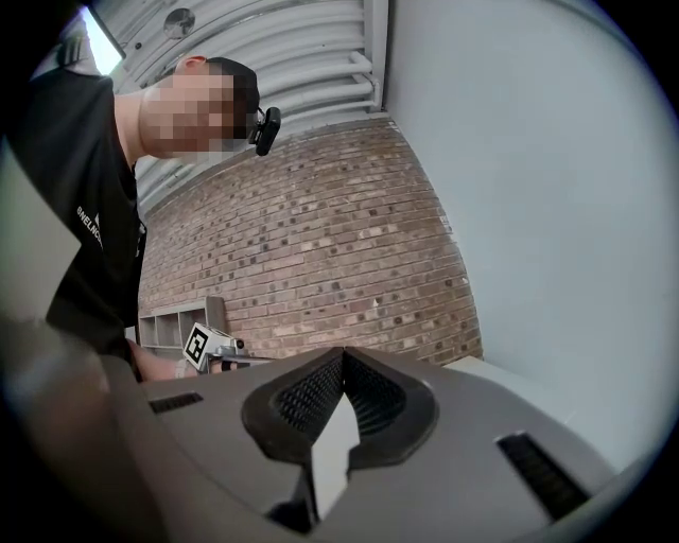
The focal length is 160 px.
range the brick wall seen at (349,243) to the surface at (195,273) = 41.6 in
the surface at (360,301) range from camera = 29.8 in
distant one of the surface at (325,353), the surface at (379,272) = The surface at (379,272)
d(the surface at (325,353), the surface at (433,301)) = 30.9 in
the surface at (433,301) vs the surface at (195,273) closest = The surface at (433,301)
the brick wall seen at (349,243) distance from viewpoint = 32.2 in
